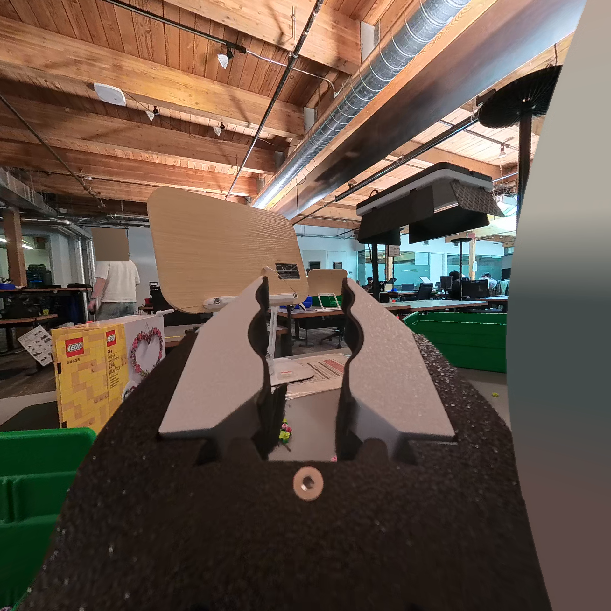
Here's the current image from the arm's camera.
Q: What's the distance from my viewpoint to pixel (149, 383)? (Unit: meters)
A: 0.074
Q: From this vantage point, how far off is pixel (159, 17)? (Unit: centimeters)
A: 225.9
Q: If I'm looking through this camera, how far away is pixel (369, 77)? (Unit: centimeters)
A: 210.4
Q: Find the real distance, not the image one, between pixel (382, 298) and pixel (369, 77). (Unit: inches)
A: 127.6
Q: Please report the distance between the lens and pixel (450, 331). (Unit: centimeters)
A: 55.8
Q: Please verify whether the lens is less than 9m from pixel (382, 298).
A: yep
